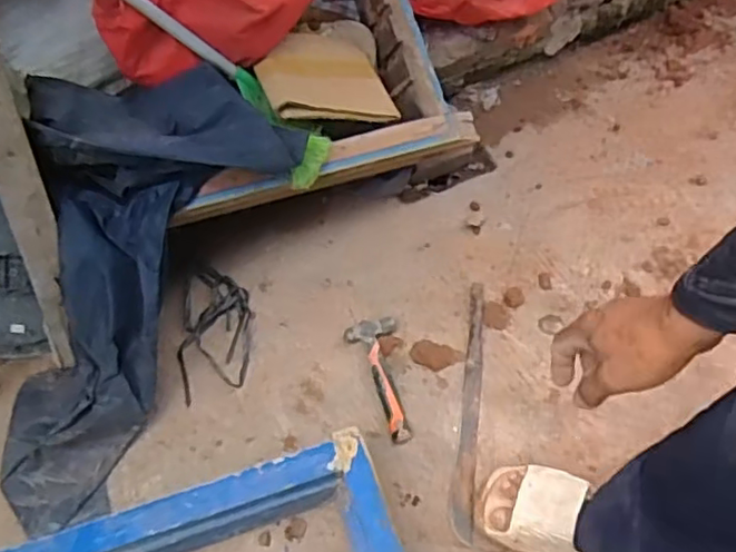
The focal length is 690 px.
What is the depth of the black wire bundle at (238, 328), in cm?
118.1
